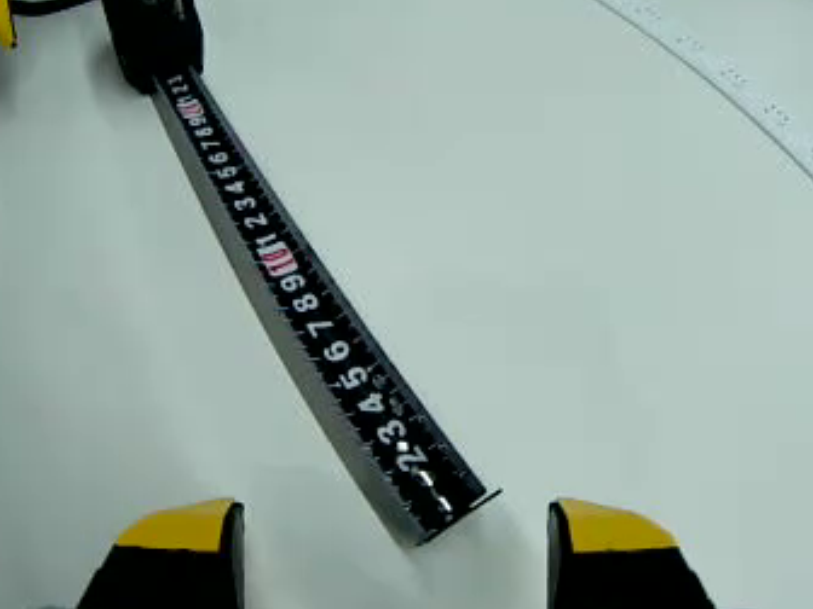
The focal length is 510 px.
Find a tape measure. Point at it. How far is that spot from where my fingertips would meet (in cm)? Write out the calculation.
Where the fingertips would meet: pixel (413, 500), depth ≈ 12.5 cm
Tape measure: pixel (402, 460), depth ≈ 13.6 cm
Ahead = object depth - fingertip depth = 13.6 - 12.5 = 1.1 cm
Right of the fingertips ≈ -0.3 cm
Down from the fingertips ≈ -0.7 cm
Distance = √(ahead² + right² + down²) = √(1.1² + (-0.3)² + (-0.7)²) = 1.3 cm
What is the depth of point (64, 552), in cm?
12.0
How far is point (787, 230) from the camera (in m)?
0.224
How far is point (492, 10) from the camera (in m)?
0.309
